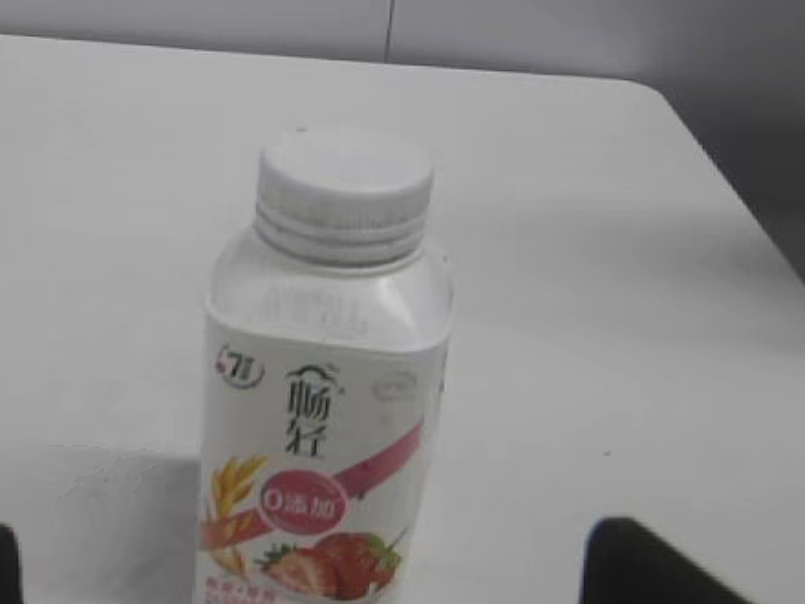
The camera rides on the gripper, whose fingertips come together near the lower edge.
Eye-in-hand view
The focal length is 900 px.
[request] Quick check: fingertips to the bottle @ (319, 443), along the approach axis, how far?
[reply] 3.3 inches.
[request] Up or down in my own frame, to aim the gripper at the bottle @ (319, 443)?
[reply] Down.
